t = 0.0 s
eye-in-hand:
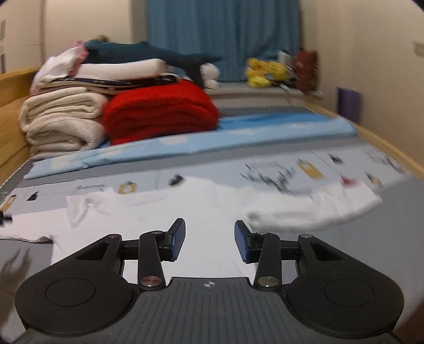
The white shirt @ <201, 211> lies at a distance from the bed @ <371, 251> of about 0.420 metres.
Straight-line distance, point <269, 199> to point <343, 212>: 0.211 metres.
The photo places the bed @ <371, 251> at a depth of 0.305 metres.
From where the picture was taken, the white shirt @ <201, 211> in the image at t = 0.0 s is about 0.480 metres away.
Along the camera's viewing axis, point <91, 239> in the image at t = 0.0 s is 0.400 metres out.
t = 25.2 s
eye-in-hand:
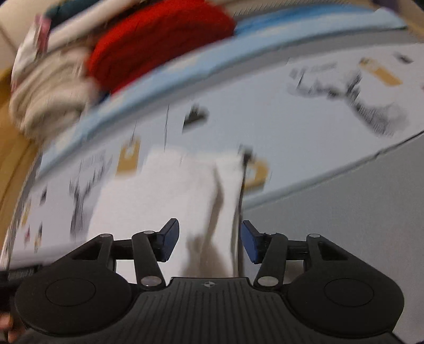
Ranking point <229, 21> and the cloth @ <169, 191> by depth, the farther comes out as point <229, 21>.
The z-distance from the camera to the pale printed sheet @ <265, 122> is 0.318 metres.
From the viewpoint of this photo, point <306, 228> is 0.201 metres away.
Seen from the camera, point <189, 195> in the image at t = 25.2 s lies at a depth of 0.226 metres.
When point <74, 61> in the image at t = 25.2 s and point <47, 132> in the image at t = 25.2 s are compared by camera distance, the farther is point <47, 132> in the image at t = 25.2 s.
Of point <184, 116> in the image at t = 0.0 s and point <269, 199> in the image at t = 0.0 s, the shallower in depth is point <269, 199> in the image at t = 0.0 s.
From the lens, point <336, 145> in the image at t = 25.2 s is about 0.240 metres away.
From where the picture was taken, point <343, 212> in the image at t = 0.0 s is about 0.424 metres away.
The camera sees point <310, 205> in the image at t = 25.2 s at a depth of 0.213 metres.
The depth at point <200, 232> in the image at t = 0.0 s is 0.421 metres.
